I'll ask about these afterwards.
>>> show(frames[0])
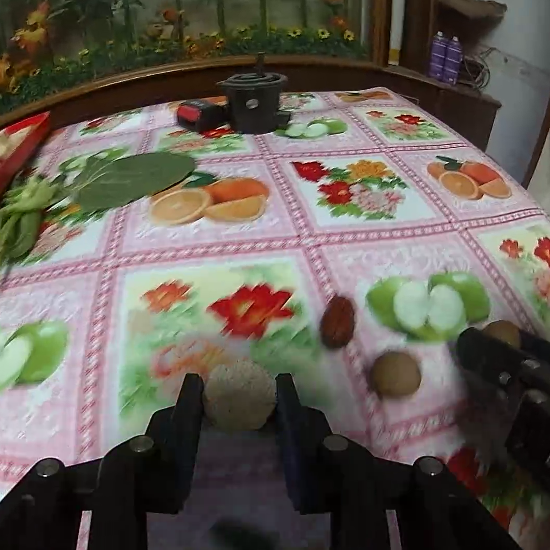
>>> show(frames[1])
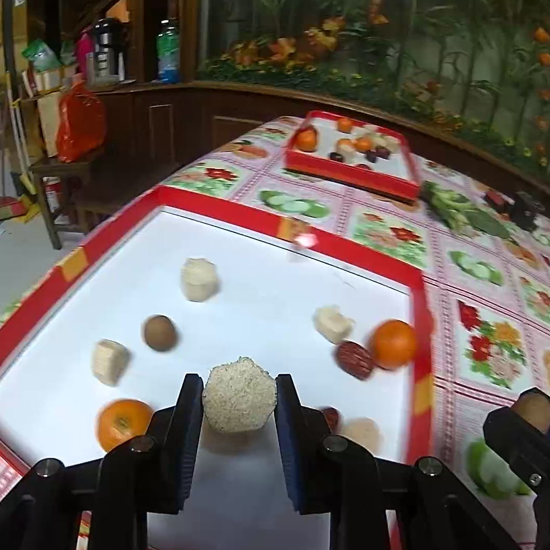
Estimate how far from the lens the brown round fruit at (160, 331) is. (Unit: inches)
About 7.3 inches
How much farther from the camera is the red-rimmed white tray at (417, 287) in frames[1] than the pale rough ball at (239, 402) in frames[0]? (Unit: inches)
5.4 inches
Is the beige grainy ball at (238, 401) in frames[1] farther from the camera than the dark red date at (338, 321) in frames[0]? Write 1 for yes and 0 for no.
0
